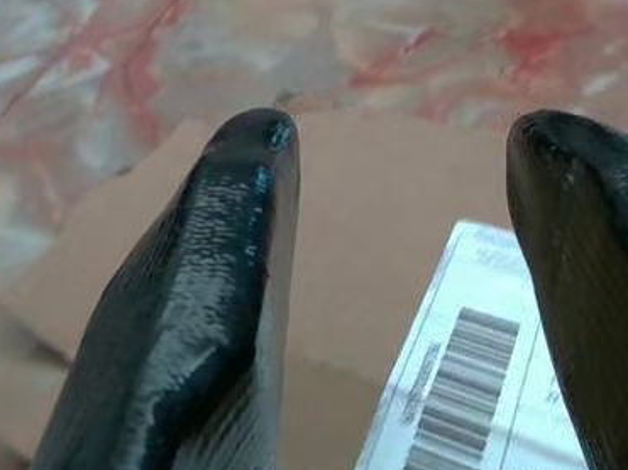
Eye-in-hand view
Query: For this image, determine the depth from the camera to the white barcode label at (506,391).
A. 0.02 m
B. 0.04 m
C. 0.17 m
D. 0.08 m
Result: C. 0.17 m
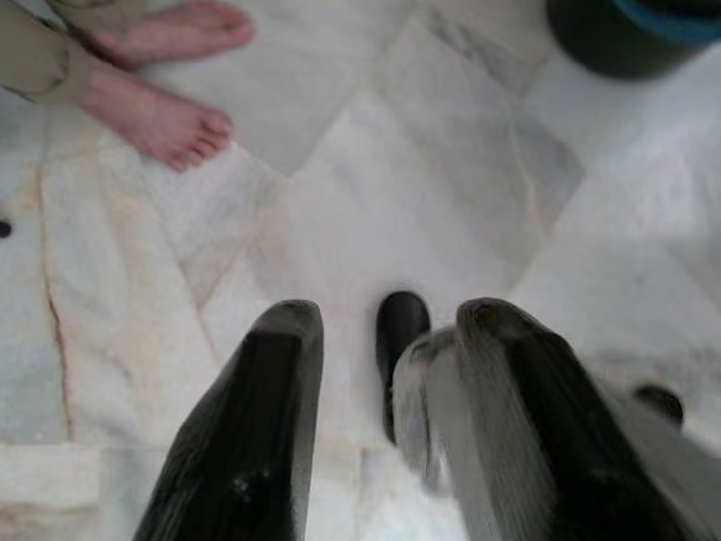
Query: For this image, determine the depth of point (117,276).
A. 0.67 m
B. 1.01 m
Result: A. 0.67 m
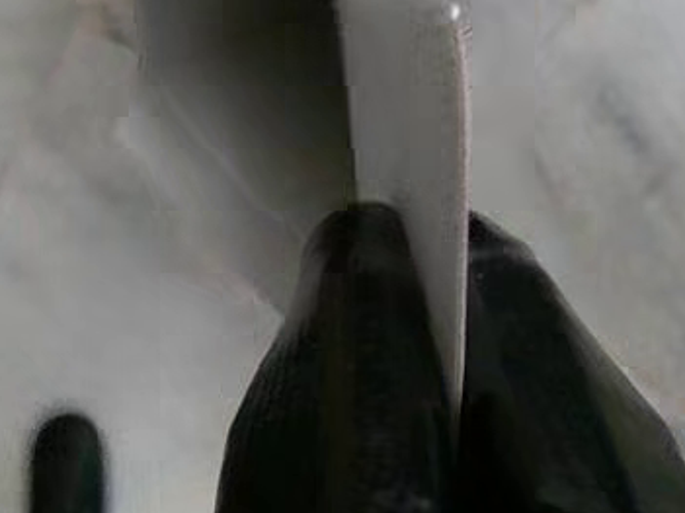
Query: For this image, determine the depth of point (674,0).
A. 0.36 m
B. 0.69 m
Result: B. 0.69 m
